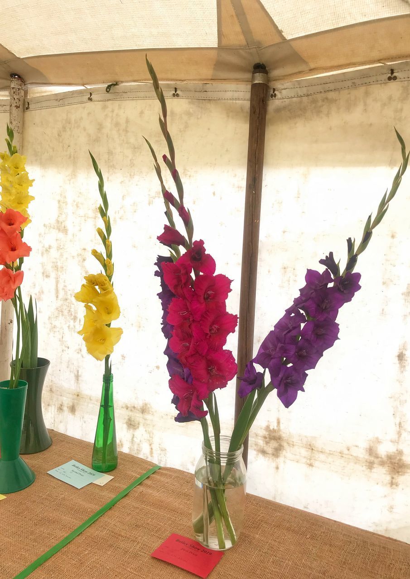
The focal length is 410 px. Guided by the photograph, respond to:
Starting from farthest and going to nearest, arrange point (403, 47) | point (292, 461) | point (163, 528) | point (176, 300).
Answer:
point (292, 461), point (403, 47), point (163, 528), point (176, 300)

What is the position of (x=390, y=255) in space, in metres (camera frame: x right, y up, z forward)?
(0.60, 0.11, 1.32)

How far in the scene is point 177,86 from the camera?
5.15 ft

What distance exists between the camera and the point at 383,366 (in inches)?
53.0

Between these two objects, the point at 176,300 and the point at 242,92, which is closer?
the point at 176,300

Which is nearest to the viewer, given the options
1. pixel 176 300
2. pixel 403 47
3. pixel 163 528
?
pixel 176 300

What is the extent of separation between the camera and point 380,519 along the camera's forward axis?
1.36 meters

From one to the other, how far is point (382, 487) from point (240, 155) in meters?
1.26

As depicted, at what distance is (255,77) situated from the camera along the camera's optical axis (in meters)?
1.41

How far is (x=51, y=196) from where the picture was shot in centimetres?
186

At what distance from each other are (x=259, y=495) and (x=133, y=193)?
4.23 ft

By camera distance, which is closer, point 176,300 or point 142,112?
point 176,300

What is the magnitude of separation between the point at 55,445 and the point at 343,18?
5.08 feet

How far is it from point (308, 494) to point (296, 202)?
104 cm

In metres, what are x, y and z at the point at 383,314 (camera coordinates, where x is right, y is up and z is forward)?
(0.59, -0.08, 1.34)

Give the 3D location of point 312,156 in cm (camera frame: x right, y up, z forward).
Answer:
(37, 46, 142)

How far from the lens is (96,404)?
178 cm

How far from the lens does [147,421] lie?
5.51 ft

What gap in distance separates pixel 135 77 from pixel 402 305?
1311 millimetres

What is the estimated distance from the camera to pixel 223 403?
5.08 feet

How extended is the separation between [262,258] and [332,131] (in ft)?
1.60

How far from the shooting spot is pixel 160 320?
1.67 meters

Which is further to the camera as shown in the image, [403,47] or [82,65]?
[82,65]
